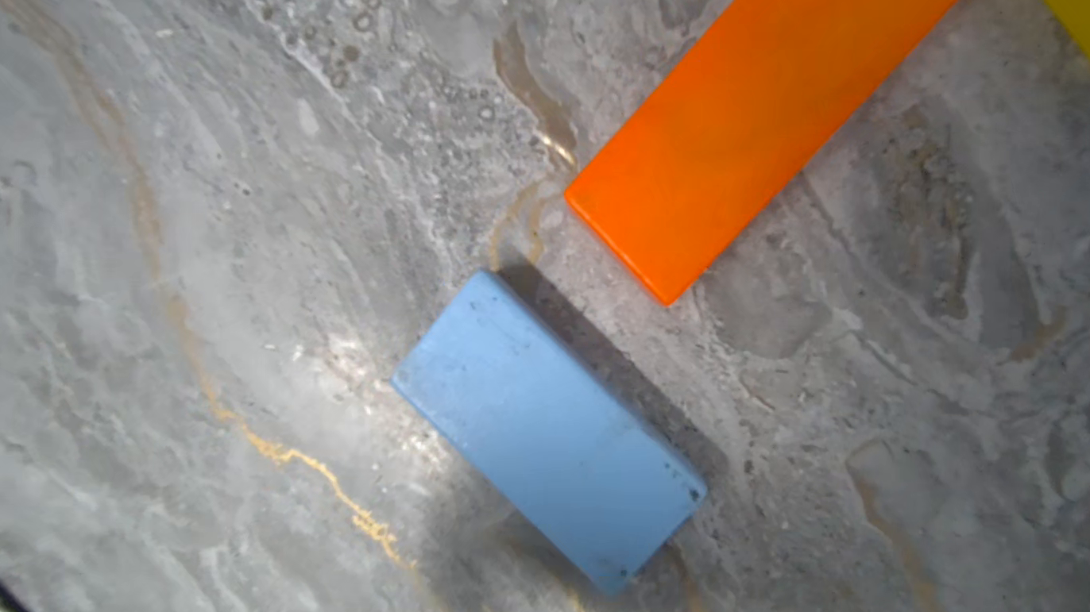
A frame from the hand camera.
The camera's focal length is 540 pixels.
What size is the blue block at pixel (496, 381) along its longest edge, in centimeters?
Around 6.0cm.
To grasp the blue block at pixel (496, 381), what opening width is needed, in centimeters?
Around 2.9cm.
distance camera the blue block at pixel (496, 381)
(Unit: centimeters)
Around 10.4cm.
